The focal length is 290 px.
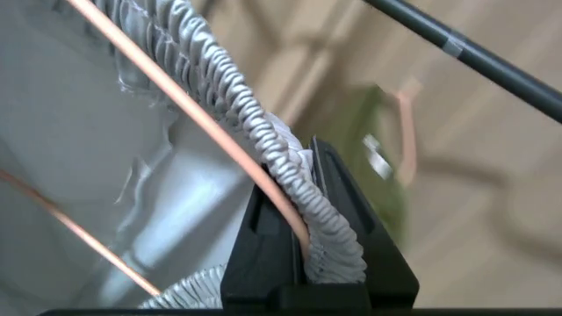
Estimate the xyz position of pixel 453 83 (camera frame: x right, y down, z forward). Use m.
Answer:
(0.293, -0.130, 0.477)

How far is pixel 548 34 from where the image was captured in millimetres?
405

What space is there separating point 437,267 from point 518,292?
137 millimetres

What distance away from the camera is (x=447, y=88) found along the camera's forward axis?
0.482m

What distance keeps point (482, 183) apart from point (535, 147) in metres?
0.095

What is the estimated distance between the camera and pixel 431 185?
550 mm

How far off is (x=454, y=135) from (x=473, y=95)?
7.4cm

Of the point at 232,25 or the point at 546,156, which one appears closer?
the point at 546,156

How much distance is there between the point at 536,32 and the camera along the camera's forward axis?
16.13 inches

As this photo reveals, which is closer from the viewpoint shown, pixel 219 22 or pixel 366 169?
pixel 366 169

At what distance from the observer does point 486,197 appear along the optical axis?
51.0cm

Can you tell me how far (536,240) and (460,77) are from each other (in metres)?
0.319

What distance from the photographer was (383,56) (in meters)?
0.515

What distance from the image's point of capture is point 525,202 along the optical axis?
0.484 metres

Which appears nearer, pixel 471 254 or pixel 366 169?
pixel 366 169

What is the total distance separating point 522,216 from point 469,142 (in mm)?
160

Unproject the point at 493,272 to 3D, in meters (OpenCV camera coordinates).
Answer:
(0.416, 0.217, 0.550)

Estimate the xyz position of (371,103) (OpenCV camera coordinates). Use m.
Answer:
(0.143, -0.090, 0.446)

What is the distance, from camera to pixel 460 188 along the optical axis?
524 mm

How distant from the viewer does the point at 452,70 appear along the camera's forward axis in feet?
1.542

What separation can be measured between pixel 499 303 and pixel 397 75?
0.493 meters
